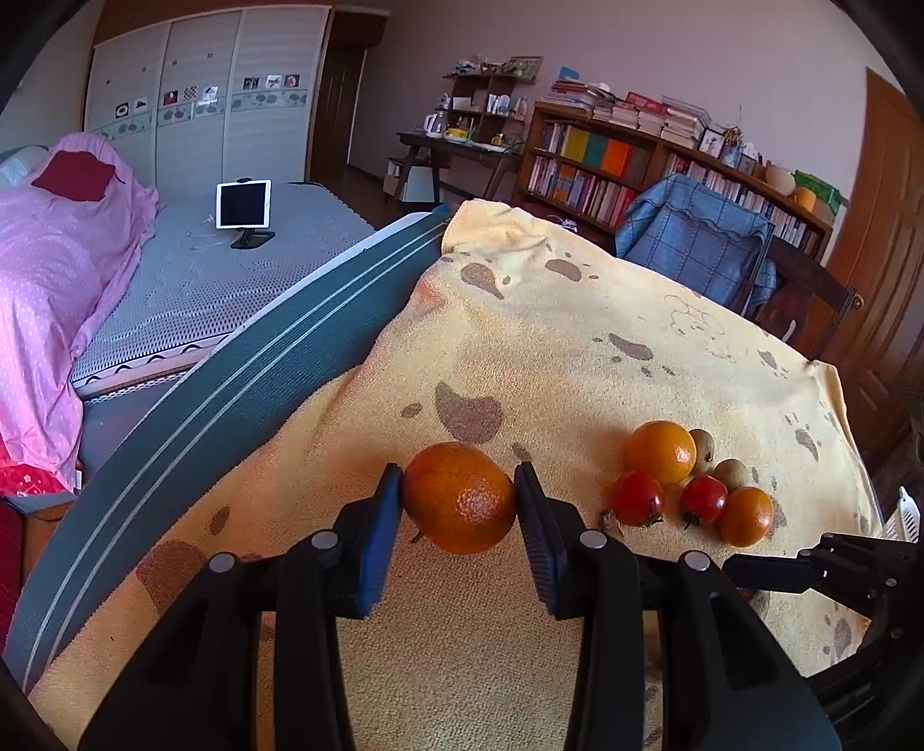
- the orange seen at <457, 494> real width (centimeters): 3.9
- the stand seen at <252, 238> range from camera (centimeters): 106.8
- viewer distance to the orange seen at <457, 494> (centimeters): 10.2
